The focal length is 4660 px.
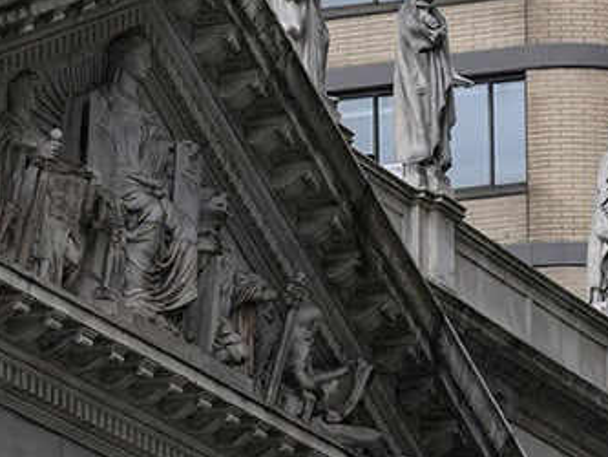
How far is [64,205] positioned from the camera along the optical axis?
148ft

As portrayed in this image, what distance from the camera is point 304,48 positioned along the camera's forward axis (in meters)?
53.2

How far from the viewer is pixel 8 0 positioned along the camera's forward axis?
43.3 m

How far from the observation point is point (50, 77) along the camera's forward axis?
45.2 metres

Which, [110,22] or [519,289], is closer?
[110,22]

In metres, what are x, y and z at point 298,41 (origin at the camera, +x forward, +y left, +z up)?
(53.12, 0.06, 2.13)

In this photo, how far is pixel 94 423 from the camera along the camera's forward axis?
45.9m

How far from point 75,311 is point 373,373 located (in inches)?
286

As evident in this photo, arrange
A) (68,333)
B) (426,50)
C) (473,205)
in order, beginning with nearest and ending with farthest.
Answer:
(68,333) → (426,50) → (473,205)

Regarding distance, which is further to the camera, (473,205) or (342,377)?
(473,205)

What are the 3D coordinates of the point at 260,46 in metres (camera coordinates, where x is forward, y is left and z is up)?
(47.75, 0.45, 1.86)

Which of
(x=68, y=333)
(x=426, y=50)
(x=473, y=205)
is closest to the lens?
(x=68, y=333)

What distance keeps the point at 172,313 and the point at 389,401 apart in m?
5.25

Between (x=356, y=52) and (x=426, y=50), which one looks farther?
(x=356, y=52)

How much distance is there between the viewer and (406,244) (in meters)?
56.5

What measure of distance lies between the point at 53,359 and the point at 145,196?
99.4 inches

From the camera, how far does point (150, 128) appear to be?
1847 inches

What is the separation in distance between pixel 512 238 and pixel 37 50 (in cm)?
2745

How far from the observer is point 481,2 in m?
73.2

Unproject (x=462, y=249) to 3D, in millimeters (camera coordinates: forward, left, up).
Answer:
(58769, -2002, -265)

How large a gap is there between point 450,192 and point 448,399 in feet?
22.9

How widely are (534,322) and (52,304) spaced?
17589 millimetres

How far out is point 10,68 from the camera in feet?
145
